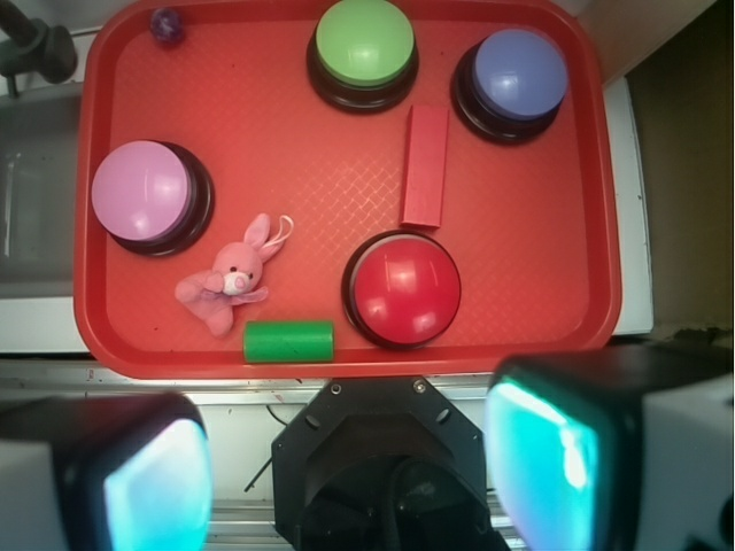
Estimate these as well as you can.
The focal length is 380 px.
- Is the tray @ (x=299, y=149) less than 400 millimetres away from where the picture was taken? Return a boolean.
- true
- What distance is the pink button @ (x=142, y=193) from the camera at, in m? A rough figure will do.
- about 0.25 metres
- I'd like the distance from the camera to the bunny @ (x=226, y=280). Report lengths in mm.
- about 247 millimetres
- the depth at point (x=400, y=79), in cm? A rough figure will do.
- about 27 centimetres
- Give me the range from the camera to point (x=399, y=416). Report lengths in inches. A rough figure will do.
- about 10 inches
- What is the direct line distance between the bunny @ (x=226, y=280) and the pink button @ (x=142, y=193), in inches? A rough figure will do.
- about 3 inches
